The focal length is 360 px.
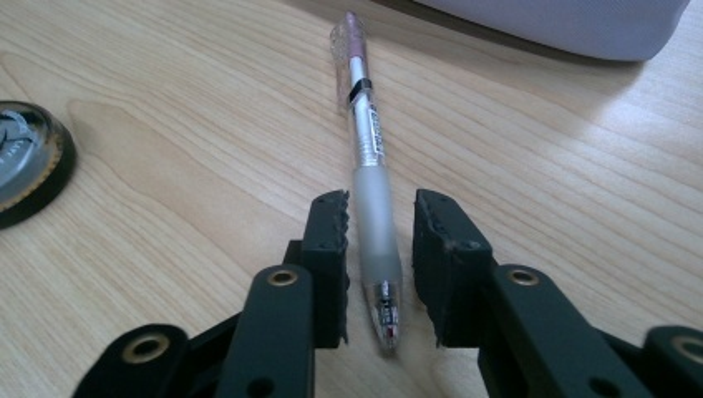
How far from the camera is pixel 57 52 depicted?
0.172 meters

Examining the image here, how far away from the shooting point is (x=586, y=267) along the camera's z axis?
0.355ft

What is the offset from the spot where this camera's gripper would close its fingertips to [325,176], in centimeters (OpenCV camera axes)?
(-1.8, -1.4, 1.6)

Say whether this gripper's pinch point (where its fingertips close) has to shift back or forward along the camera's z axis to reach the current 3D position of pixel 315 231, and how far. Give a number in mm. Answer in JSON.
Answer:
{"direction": "back", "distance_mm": 34}

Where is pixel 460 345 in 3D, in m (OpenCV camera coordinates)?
(0.023, 0.031, 0.075)

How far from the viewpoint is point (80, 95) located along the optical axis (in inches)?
6.11

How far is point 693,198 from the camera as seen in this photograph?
120 mm

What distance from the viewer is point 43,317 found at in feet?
0.343

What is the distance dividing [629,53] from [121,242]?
8.18 inches

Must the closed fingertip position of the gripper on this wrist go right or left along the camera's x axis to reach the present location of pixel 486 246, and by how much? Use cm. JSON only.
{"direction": "right", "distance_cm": 1.7}

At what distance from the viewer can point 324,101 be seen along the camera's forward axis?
0.488 feet

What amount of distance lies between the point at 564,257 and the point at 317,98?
10.7cm

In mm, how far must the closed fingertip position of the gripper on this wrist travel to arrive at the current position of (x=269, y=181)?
43

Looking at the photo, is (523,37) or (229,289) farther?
(523,37)

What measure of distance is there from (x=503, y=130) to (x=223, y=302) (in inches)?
4.58

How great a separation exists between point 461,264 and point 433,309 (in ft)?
0.059

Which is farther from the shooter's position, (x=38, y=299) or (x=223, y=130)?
(x=223, y=130)

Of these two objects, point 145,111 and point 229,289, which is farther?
point 145,111

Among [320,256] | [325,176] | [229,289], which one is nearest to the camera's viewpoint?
[320,256]

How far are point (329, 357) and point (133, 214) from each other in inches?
3.23

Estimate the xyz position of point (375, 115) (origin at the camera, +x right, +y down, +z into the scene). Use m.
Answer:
(0.009, -0.031, 0.134)

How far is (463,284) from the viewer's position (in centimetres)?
7.0

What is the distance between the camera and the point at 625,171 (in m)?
0.127

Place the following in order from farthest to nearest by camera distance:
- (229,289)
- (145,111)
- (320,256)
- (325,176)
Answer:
1. (145,111)
2. (325,176)
3. (229,289)
4. (320,256)

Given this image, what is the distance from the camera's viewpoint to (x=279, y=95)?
151 mm

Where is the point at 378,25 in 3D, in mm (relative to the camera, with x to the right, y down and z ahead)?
(14, -85, 176)

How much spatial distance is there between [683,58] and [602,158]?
0.077m
